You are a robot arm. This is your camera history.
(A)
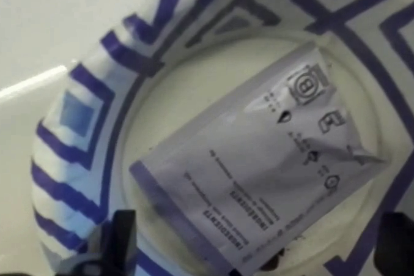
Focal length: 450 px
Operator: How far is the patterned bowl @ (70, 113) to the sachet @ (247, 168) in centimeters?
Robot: About 7.0 centimetres.
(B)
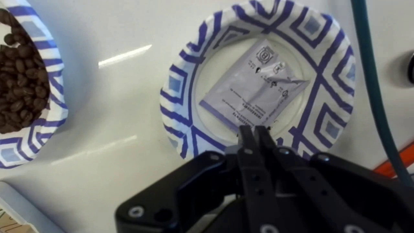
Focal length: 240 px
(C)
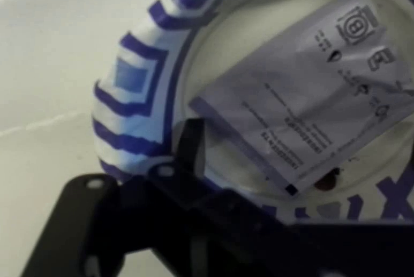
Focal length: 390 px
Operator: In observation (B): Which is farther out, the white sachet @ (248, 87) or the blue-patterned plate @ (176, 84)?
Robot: The white sachet.
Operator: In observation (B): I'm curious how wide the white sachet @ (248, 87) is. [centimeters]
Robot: About 7.3 centimetres.
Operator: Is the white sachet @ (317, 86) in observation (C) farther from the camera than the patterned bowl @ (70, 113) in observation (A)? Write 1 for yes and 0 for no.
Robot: 1
